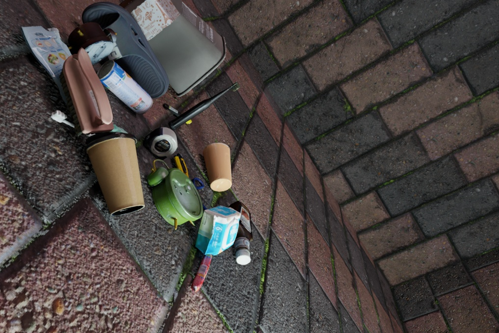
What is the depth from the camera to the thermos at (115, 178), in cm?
78.0
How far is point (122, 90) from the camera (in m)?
0.980
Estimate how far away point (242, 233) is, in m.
1.174
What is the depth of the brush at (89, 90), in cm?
77.6
